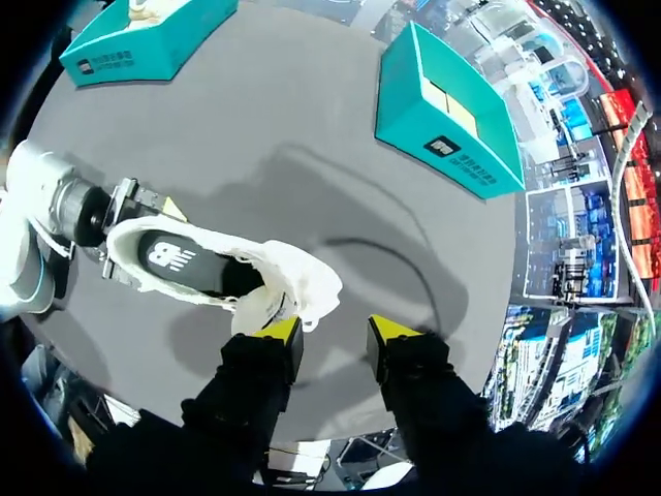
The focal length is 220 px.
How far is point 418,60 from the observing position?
258mm

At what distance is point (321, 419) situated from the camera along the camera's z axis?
0.997ft

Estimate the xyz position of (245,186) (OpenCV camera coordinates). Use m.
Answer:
(-0.129, -0.074, 0.289)

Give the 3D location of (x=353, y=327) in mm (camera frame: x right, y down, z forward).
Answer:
(30, 146, 338)

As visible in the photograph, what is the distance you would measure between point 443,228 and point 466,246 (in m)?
0.095

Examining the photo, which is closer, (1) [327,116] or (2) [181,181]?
(2) [181,181]

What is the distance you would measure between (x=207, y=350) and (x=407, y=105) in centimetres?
47.8

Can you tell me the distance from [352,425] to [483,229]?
568 mm

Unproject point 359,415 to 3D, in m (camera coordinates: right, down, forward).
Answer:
(0.050, 0.358, 0.331)

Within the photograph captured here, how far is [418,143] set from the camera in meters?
0.353

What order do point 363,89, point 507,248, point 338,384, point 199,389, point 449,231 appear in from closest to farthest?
point 199,389 < point 338,384 < point 363,89 < point 449,231 < point 507,248

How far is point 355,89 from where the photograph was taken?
369mm

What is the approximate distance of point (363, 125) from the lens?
1.203 feet

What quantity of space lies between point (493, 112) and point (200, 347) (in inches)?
35.34

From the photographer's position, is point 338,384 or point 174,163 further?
point 338,384

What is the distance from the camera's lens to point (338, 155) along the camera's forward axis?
1.132 feet

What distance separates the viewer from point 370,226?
0.358m

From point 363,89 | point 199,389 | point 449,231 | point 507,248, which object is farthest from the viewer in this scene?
point 507,248

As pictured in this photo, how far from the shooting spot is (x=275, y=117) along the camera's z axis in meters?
0.308

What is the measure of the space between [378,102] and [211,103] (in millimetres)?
323

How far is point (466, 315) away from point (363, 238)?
35.4cm

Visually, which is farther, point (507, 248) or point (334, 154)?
point (507, 248)

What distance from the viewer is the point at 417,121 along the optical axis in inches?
11.68
